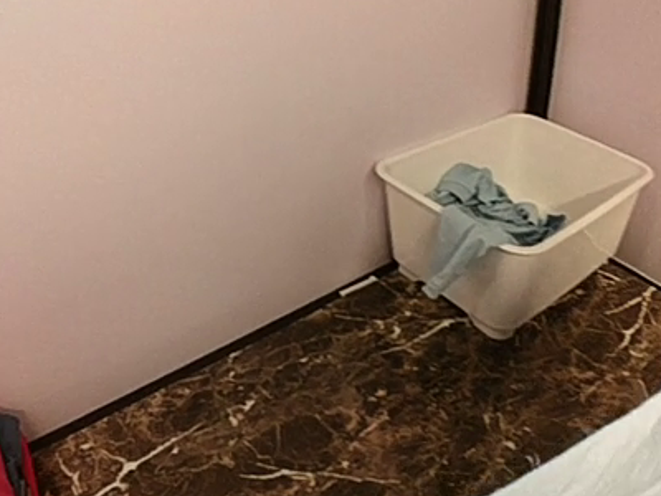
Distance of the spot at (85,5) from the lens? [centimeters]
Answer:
roughly 45.8 centimeters
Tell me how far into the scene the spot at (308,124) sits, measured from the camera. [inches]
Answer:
roughly 26.6 inches
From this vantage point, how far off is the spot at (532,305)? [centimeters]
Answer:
roughly 68.4 centimeters
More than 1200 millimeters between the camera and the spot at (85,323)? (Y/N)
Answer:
N
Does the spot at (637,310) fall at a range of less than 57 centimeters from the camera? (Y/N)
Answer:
N
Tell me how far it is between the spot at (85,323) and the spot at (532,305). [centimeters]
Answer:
roughly 54.5 centimeters
